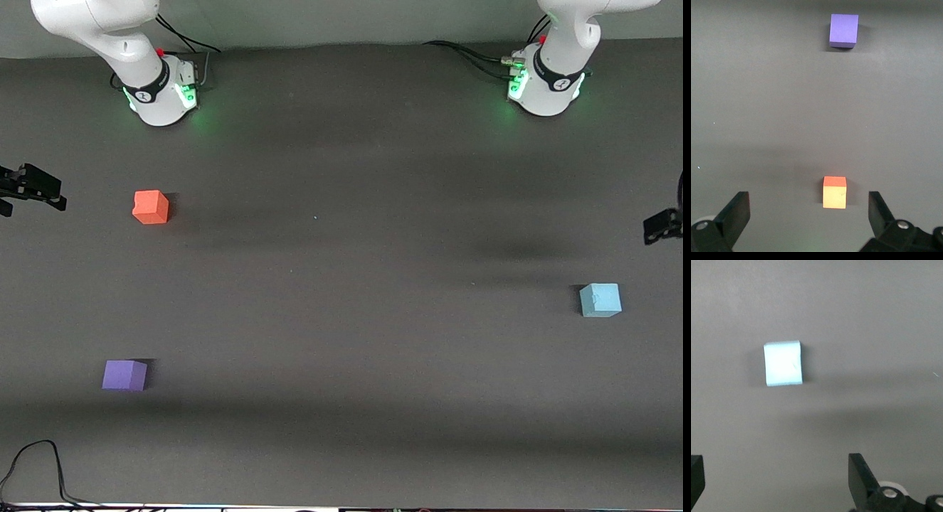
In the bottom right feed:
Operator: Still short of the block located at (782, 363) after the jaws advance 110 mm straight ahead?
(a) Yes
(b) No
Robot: (a)
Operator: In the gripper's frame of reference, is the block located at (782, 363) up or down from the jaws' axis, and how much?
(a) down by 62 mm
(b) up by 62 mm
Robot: (b)
